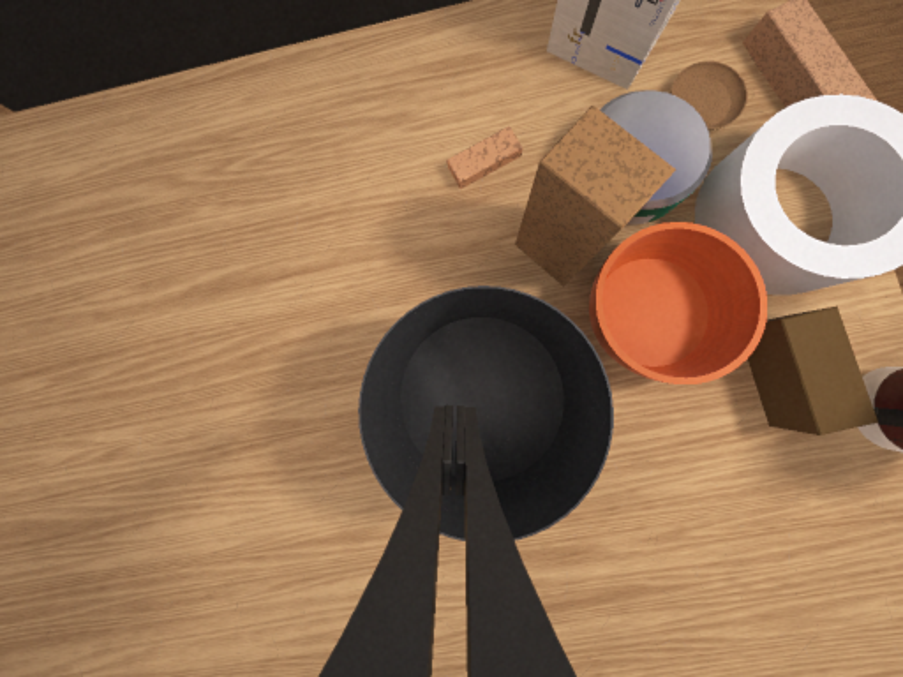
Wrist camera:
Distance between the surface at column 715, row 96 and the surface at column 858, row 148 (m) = 0.097
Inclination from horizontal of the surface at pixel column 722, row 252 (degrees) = 83
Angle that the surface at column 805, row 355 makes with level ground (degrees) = 1
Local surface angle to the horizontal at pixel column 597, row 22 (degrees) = 90
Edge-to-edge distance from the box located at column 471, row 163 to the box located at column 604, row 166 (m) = 0.048
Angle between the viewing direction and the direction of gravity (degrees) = 7
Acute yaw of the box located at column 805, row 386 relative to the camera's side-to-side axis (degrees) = 77
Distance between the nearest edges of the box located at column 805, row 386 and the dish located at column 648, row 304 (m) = 0.010
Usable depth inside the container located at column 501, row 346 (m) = 0.091
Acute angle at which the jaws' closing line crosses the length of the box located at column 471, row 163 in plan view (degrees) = 29
